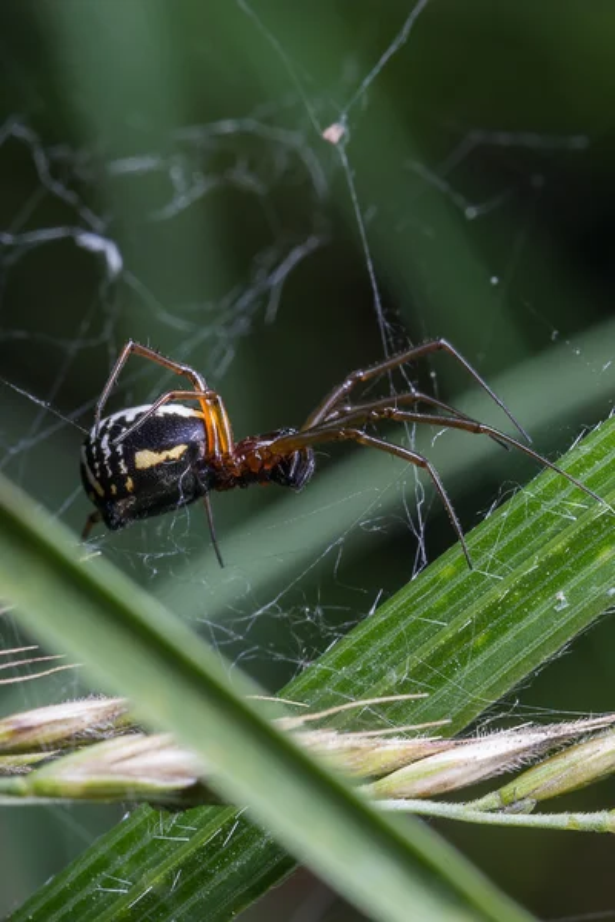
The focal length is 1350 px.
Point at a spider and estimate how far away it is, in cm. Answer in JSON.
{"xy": [211, 455], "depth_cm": 3.7}
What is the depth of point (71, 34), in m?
0.045
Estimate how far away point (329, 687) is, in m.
0.026
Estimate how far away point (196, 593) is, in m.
0.038
